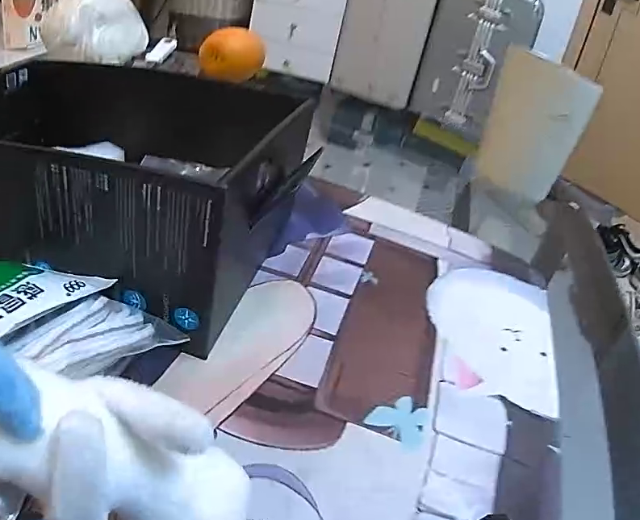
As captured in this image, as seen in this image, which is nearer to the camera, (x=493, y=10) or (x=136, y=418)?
(x=136, y=418)

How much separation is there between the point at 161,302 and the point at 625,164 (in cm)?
243.6

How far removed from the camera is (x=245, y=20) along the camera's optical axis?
6.055ft

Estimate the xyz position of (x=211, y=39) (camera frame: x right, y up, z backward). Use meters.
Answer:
(-0.105, 0.240, -0.480)

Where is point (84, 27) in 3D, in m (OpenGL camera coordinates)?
(-0.247, 0.279, -0.470)

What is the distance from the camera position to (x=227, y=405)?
6.67 inches

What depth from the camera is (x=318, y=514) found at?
142 millimetres

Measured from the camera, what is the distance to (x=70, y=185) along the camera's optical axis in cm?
15.5

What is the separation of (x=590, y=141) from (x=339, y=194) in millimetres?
2184

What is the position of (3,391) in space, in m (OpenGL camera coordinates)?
(-0.060, -0.022, -0.078)

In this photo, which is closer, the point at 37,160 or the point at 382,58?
the point at 37,160

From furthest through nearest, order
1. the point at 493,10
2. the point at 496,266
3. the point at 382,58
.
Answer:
1. the point at 382,58
2. the point at 493,10
3. the point at 496,266

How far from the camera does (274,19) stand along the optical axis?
1.74 metres

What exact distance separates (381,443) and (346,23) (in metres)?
1.77

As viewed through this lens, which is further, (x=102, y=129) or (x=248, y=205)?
(x=102, y=129)

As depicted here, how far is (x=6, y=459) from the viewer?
8.4cm

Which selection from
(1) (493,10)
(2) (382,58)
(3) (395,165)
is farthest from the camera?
(2) (382,58)

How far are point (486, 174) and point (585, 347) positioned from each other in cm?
19.6

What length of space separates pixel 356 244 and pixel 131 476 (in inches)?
7.88

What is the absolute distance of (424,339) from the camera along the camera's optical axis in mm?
226

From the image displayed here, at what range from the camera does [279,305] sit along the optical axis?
0.22 m

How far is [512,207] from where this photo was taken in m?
0.40

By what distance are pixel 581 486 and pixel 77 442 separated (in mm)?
197
